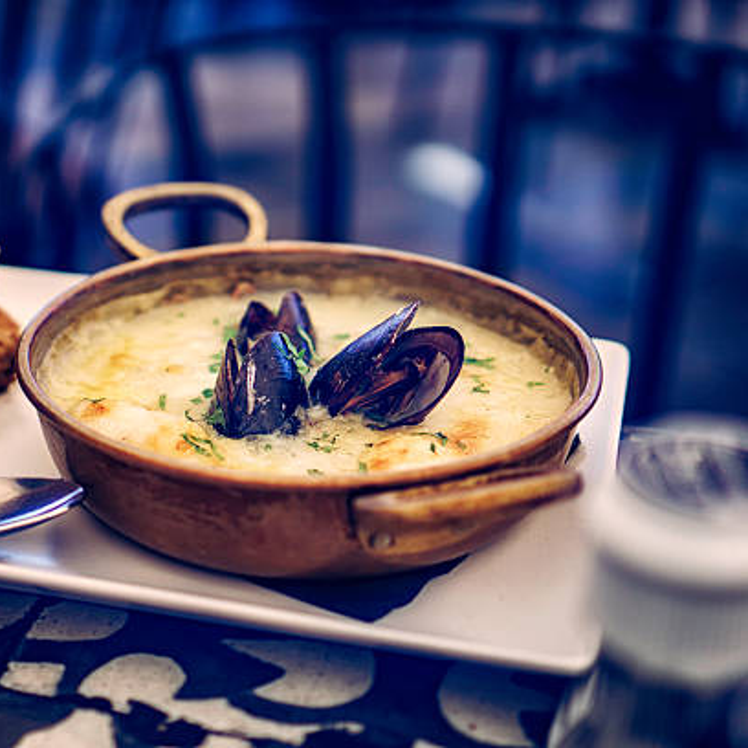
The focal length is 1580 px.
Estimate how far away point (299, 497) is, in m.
0.365
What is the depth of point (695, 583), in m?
0.298
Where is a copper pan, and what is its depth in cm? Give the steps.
Location: (308, 503)
Edge pixels: (22, 371), (578, 475)
Apparent size = √((578 − 22)² + (475 − 371)²) = 566 px
Real size ≈ 13.6 cm
Depth = focal length × real size ÷ apparent size = 1580 × 13.6 ÷ 566 = 38.0 cm
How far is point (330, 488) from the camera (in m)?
0.361
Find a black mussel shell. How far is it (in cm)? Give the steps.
Location: (411, 378)
Edge pixels: (369, 418), (457, 332)
Apparent size = √((457 − 369)² + (418 − 332)²) = 123 px
Real size ≈ 3.3 cm
Depth = focal length × real size ÷ apparent size = 1580 × 3.3 ÷ 123 = 42.4 cm
